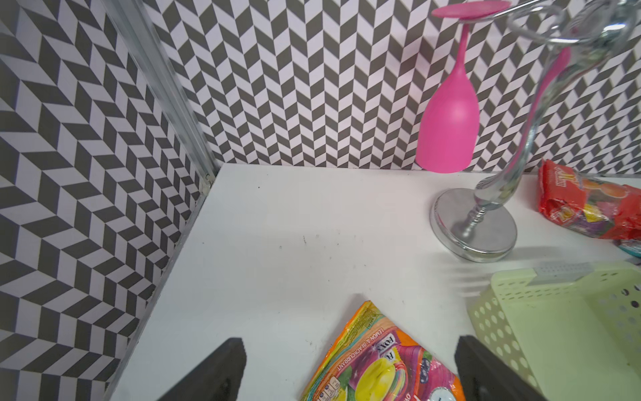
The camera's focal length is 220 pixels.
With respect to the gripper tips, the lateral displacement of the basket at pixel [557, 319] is 31.6 cm to the right.
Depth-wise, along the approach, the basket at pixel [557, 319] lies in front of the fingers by 16.5 cm.
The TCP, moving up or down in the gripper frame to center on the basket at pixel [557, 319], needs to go 18.5 cm down.
